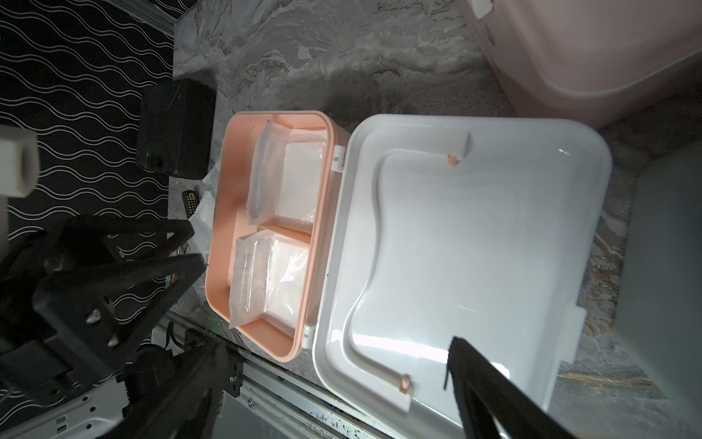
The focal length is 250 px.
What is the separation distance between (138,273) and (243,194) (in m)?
0.160

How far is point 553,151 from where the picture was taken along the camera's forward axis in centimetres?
15.0

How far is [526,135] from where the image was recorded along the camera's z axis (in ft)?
0.506

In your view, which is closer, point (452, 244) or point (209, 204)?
point (452, 244)

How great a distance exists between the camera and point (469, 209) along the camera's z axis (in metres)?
0.178

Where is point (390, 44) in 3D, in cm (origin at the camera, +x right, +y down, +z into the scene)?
(6.5, -20.5, 31.8)

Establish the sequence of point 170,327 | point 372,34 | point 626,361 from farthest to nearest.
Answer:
point 170,327 > point 372,34 > point 626,361

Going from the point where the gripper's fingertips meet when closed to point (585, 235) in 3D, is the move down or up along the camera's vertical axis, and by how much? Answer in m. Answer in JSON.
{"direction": "up", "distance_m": 0.040}

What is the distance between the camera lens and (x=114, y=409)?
0.358 meters

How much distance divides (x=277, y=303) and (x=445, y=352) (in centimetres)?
17.1

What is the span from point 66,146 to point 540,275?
0.834m

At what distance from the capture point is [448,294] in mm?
184

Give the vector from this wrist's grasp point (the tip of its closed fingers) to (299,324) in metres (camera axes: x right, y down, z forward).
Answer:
(-0.038, 0.041, 0.127)

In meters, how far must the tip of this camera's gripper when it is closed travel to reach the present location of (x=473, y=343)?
0.127

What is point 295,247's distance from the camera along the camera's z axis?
0.255 meters

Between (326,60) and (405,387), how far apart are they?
0.395 meters

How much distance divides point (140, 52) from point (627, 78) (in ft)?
2.938

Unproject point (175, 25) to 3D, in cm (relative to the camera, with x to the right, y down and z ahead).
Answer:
(-44.0, -47.3, 65.5)

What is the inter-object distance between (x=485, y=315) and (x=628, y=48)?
14.8 cm

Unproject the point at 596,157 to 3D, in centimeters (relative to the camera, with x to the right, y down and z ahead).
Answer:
(14.2, -3.0, 13.6)

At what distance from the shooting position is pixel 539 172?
0.154 m

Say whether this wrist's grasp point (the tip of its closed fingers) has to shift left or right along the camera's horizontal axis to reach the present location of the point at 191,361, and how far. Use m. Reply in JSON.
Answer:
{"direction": "left", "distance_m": 0.050}

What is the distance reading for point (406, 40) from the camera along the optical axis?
0.307 m

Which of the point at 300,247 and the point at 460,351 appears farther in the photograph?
the point at 300,247

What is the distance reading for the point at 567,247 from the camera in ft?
0.475

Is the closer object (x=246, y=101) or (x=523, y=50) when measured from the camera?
(x=523, y=50)

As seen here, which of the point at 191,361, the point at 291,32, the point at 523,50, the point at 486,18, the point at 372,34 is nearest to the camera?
the point at 191,361
